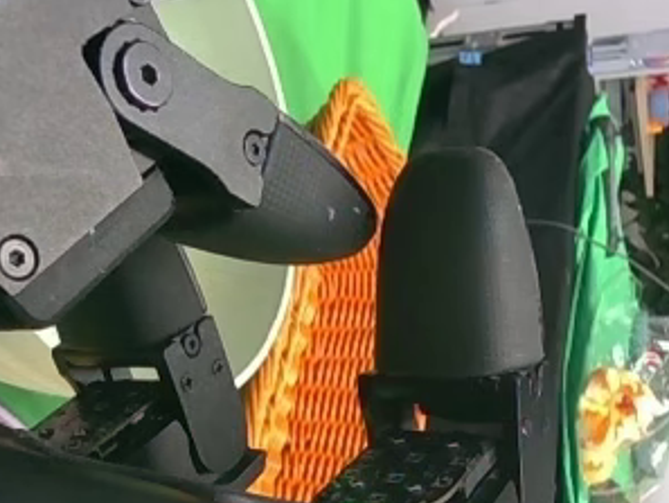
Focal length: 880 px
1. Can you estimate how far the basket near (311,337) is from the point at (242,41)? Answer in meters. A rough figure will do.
From the point at (242,41) to the basket near (311,337) it is 0.23 meters.
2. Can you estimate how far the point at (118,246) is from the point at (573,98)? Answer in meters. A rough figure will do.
From the point at (573,98) to the point at (118,246) it is 1.19 meters.
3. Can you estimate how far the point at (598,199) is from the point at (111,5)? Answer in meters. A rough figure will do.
From the point at (111,5) to the point at (598,199) it is 1.14 meters.
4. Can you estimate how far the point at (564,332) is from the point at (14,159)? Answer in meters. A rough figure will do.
From the point at (14,159) to the point at (564,332) it is 1.00 meters.
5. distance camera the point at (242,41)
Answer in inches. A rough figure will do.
Along the camera's viewing axis, the point at (242,41) is 16 inches out.
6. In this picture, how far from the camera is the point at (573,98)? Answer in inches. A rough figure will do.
The distance between the lens and the point at (573,98) is 49 inches.
